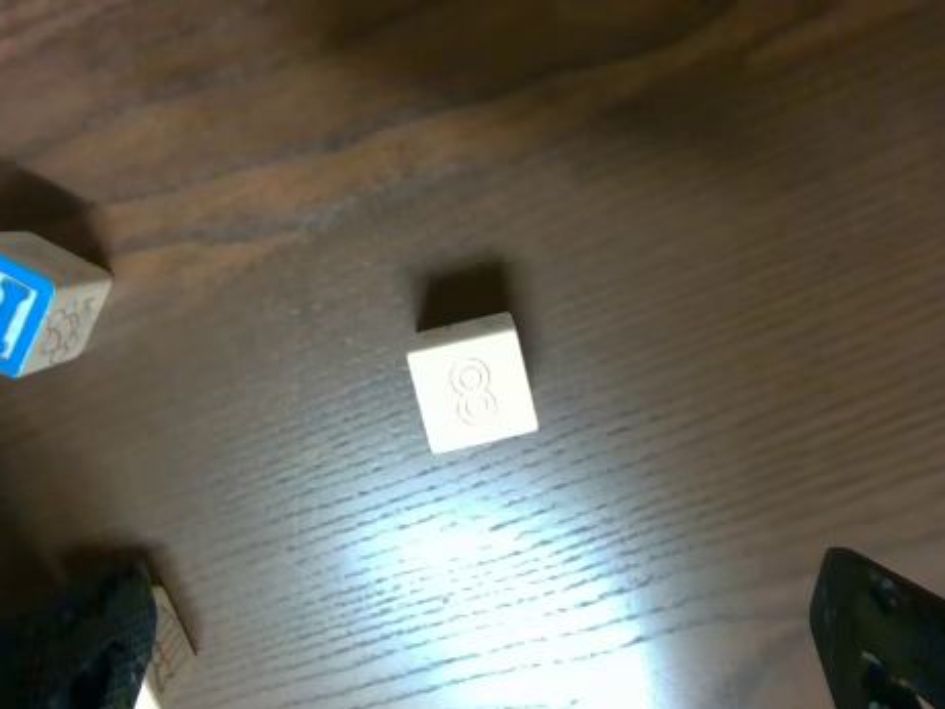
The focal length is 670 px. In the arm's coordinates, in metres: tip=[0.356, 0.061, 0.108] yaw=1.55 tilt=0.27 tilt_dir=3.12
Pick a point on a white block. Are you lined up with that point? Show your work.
White block: pixel (464, 359)
Where the gripper would land: (471, 441)
Offset right in the picture: about -0.001 m
Offset up in the picture: about 0.023 m
Picture right, in the arm's axes = (cos(yaw), sin(yaw)) = (cos(1.55), sin(1.55)) = (0.021, 1.000)
Picture up, in the arm's axes = (-sin(yaw), cos(yaw)) = (-1.000, 0.021)
Move = offset right * picture right + offset up * picture up = -0.001 * (0.021, 1.000) + 0.023 * (-1.000, 0.021) = (-0.023, -0.001) m
Goal = tip + move = (0.356, 0.061) + (-0.023, -0.001) = (0.333, 0.060) m
Distance to move = sqrt((-0.023)^2 + (-0.001)^2) = 0.023 m
Lined up (within 0.02 m)? 0.023 >= 0.02, so no
